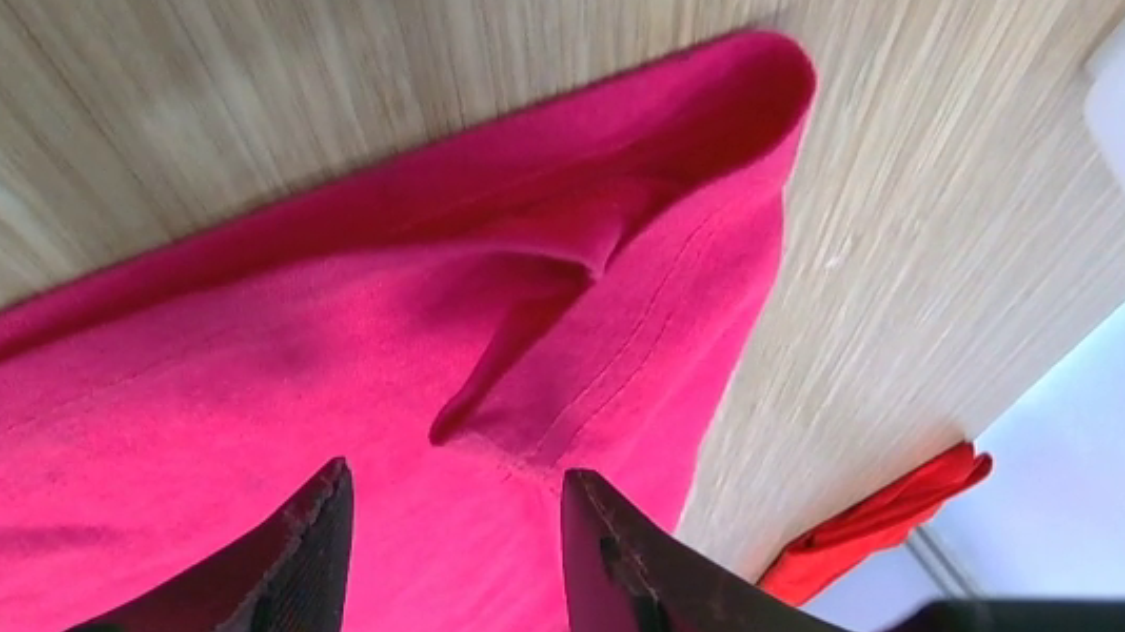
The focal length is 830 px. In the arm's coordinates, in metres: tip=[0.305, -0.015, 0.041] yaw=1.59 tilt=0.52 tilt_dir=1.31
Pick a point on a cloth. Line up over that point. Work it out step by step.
Cloth: pixel (517, 302)
Spot straight below the gripper: (440, 441)
Offset right in the image ≈ 0.024 m
Offset up in the image ≈ 0.011 m
Image right, in the arm's axes = (cos(yaw), sin(yaw)) = (cos(1.59), sin(1.59)) = (-0.019, 1.000)
Image up, in the arm's axes = (-sin(yaw), cos(yaw)) = (-1.000, -0.019)
Move = offset right · image right + offset up · image up = 0.024 · (-0.019, 1.000) + 0.011 · (-1.000, -0.019) = (-0.011, 0.024) m
New position = tip + move = (0.305, -0.015) + (-0.011, 0.024) = (0.294, 0.009) m
Distance to move = √((-0.011)² + 0.024²) = 0.026 m
Lined up before the move (within 0.02 m)? 0.026 ≥ 0.02, so no
